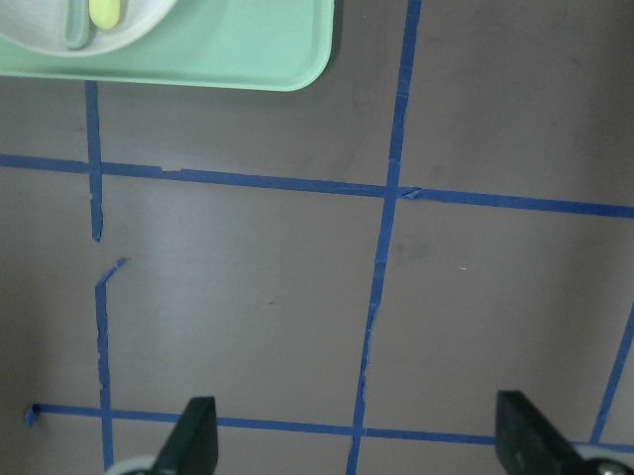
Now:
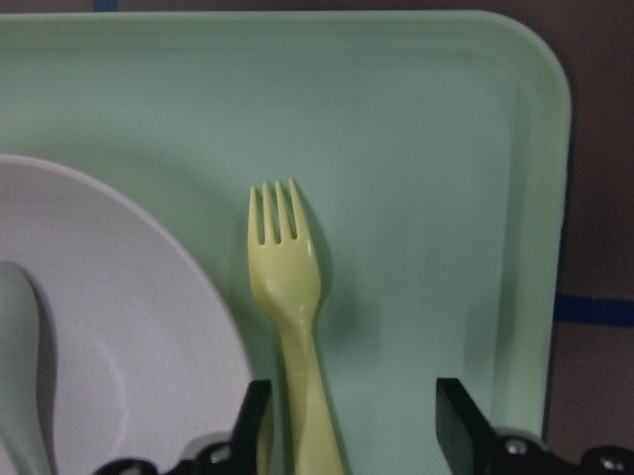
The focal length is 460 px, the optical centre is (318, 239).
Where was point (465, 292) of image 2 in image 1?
out of view
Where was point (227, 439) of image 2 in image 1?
on the gripper
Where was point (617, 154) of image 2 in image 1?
out of view
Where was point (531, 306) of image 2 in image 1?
out of view
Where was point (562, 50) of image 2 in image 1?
out of view
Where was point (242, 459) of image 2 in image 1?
on the gripper
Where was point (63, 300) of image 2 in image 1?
out of view
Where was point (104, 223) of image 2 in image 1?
out of view
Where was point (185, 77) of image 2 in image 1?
out of view
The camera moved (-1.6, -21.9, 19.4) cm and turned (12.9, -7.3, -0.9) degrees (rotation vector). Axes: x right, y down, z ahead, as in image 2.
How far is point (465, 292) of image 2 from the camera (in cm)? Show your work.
In image 1: out of view, so can't triangulate
Depth by eye ≈ 16.9 cm
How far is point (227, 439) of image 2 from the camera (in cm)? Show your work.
In image 1: it moves with the camera, so can't triangulate
Depth by eye ≈ 11.9 cm
